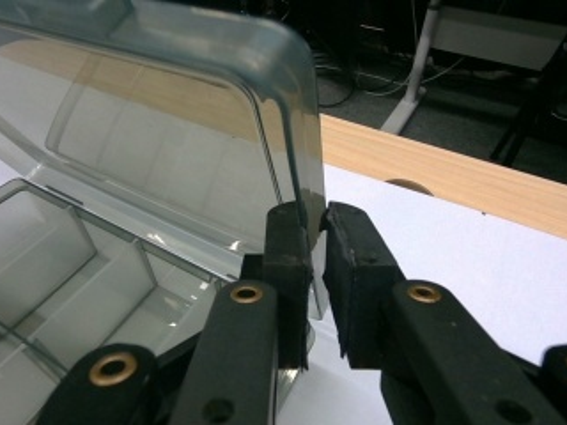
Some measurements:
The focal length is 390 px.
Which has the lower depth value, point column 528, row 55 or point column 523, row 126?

point column 523, row 126

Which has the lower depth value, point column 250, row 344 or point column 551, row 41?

point column 250, row 344

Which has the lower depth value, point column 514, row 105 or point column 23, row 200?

point column 23, row 200

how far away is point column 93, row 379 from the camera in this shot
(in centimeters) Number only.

5.3

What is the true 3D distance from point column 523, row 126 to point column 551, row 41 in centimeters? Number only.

53.2

